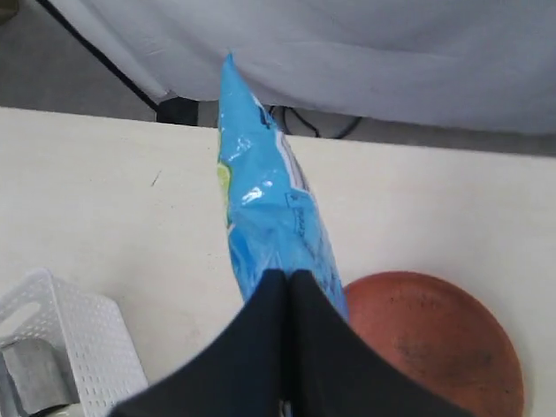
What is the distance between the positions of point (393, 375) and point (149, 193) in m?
0.44

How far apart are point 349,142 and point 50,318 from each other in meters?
0.33

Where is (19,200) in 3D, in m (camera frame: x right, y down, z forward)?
(-0.335, -0.011, 0.567)

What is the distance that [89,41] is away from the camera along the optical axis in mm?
1073

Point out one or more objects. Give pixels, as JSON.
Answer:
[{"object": "blue chips bag", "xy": [269, 210]}]

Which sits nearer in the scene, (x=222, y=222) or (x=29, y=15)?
(x=222, y=222)

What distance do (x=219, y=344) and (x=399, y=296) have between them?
0.27m

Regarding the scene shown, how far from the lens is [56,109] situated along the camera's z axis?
1.80 meters

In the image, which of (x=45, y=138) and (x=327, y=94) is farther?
(x=327, y=94)

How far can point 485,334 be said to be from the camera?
11.85 inches

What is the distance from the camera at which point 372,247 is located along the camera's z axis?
1.175 feet

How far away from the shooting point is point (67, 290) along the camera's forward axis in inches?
15.21

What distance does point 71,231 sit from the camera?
0.51 metres

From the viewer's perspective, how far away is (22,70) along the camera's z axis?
2.00 meters

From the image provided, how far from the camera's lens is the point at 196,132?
1.578ft

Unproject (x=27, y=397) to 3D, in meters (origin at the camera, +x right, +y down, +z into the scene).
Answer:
(-0.212, 0.160, 0.377)

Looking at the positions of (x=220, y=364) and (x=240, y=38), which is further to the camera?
(x=240, y=38)

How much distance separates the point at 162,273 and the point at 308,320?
36.8cm
